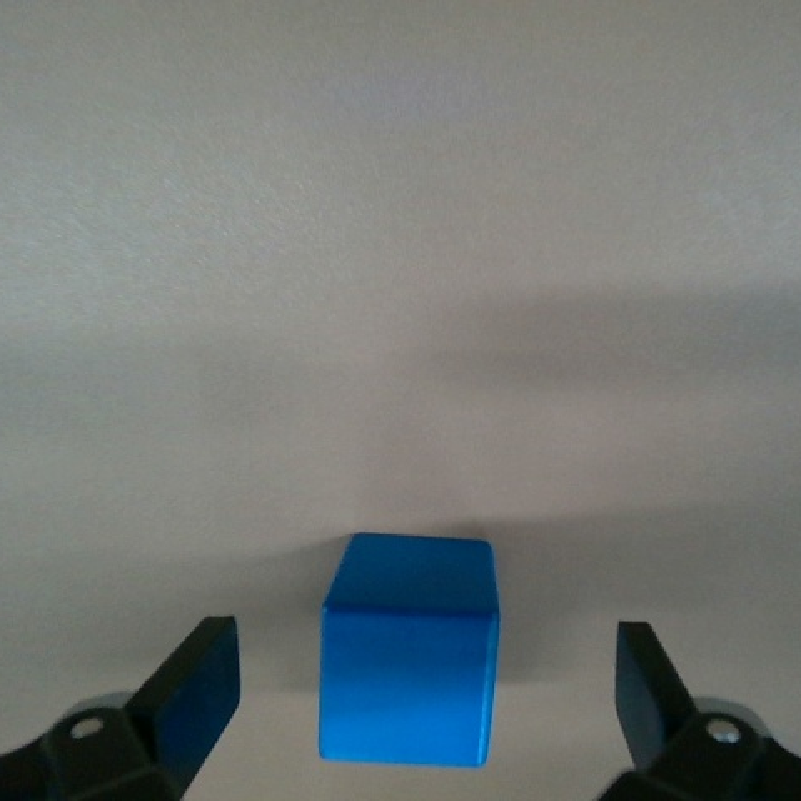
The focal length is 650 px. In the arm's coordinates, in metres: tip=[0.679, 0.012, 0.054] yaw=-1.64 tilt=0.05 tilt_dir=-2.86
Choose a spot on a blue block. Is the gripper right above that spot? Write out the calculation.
Blue block: at (411, 608)
Spot straight below the gripper: (435, 616)
Gap right in the picture ≈ -0.006 m
Gap up in the picture ≈ 0.003 m
Picture right, in the arm's axes = (cos(yaw), sin(yaw)) = (cos(-1.64), sin(-1.64)) = (-0.069, -0.998)
Picture up, in the arm's axes = (-sin(yaw), cos(yaw)) = (0.998, -0.069)
Move = gap right × picture right + gap up × picture up = -0.006 × (-0.069, -0.998) + 0.003 × (0.998, -0.069) = (0.003, 0.006) m
Target = tip + move = (0.679, 0.012) + (0.003, 0.006) = (0.682, 0.018) m
Distance to move = √(0.003² + 0.006²) = 0.007 m
Lined up (within 0.02 m)? 0.007 < 0.02, so yes
